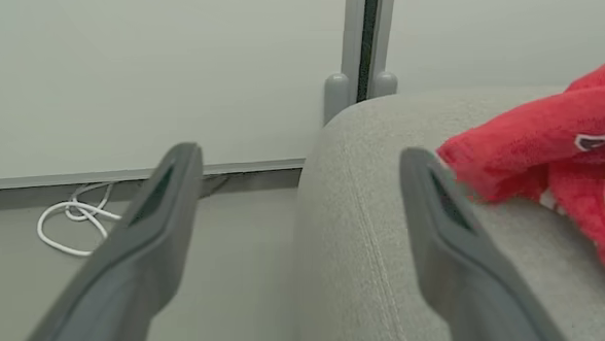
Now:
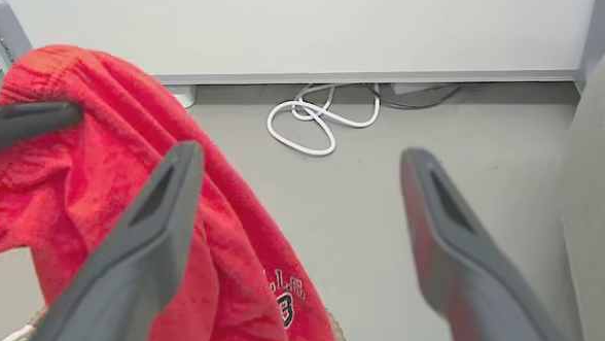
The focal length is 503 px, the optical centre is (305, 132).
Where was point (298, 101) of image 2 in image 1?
[73, 201]
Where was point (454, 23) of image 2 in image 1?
[213, 121]
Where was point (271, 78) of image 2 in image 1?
[40, 181]
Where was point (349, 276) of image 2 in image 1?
out of view
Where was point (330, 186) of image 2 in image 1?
hidden
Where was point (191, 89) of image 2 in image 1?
out of view
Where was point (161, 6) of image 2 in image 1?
out of view
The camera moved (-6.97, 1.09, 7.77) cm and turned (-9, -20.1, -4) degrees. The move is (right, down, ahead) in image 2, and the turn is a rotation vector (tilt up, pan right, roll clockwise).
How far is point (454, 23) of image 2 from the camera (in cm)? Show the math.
In image 1: (213, 121)
Lens distortion: small
Without the rotation = (213, 121) rotated by (9, 20.1, 4) degrees = (395, 40)
Disparity in x = 395 - 454 = -59 px
Pixels from centre = 395 - 305 = 90 px
Depth = (focal length * move right - pixels from centre * move ahead) / disparity = (503 * (-6.97) - 90 * 7.77) / (-59) = (-3505.91 - 699.3) / (-59) = -4205.21 / (-59) = 71.3 cm
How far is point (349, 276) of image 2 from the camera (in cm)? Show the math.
In image 1: out of view, so can't triangulate
Depth by eye: about 61.2 cm
